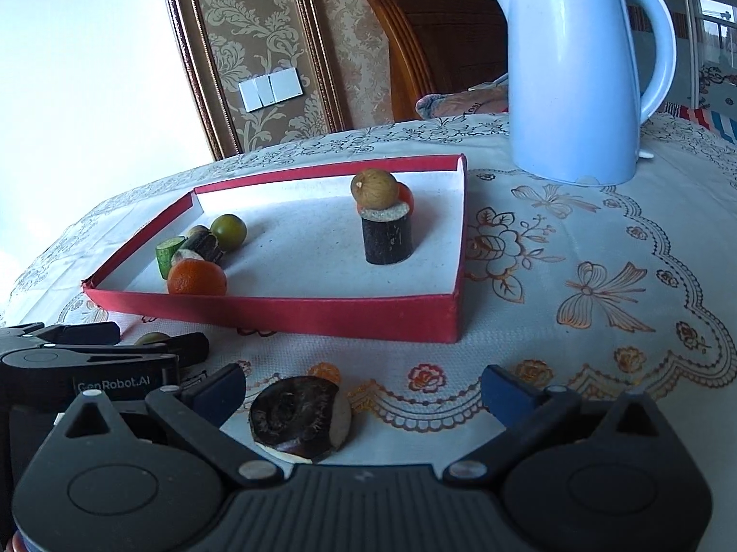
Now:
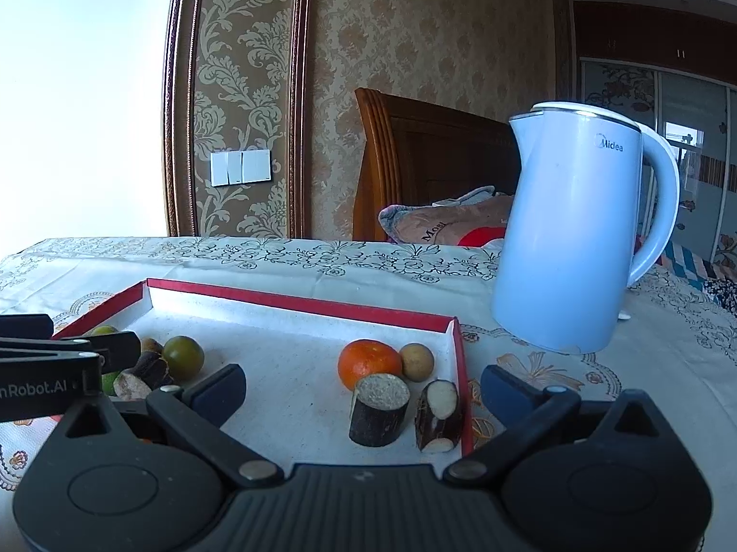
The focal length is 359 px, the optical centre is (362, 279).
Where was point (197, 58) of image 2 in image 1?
[201, 6]
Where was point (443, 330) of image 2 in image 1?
[455, 168]
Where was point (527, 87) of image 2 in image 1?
out of view
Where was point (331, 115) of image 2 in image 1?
[348, 24]
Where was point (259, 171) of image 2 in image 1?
[289, 89]
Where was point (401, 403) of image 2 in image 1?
[400, 215]
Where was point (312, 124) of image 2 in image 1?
[331, 35]
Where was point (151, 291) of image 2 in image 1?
[199, 197]
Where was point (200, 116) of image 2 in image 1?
[219, 54]
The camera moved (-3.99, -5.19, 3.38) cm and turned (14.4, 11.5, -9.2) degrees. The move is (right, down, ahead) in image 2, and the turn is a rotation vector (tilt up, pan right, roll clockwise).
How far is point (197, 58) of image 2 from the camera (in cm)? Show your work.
Same point in image 1: (201, 6)
Lens distortion: too large to triangulate
Estimated depth ≈ 69.7 cm
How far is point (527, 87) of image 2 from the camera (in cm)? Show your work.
Same point in image 1: out of view, so can't triangulate
Estimated depth ≈ 185.3 cm
